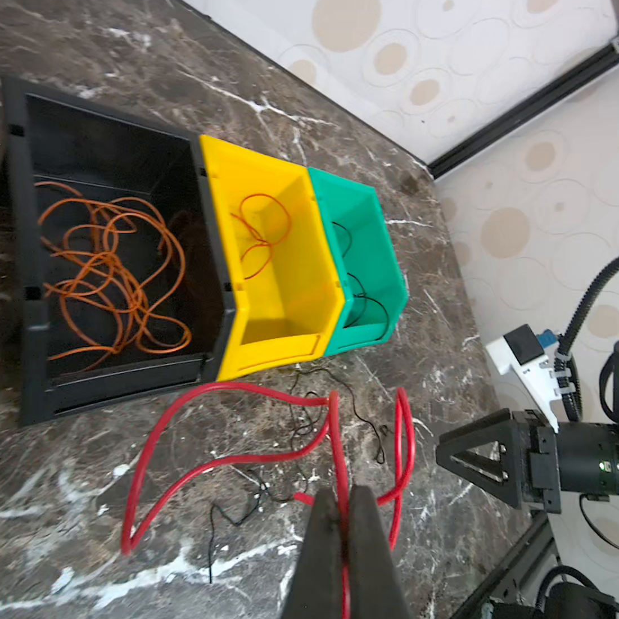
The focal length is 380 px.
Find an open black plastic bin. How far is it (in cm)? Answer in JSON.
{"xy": [111, 148], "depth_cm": 27.8}
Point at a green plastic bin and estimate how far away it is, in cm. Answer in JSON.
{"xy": [368, 230], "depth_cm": 48.1}
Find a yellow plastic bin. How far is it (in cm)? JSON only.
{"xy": [274, 306], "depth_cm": 40.1}
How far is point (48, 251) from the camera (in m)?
0.268
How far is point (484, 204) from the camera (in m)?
0.864
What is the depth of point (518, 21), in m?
0.626
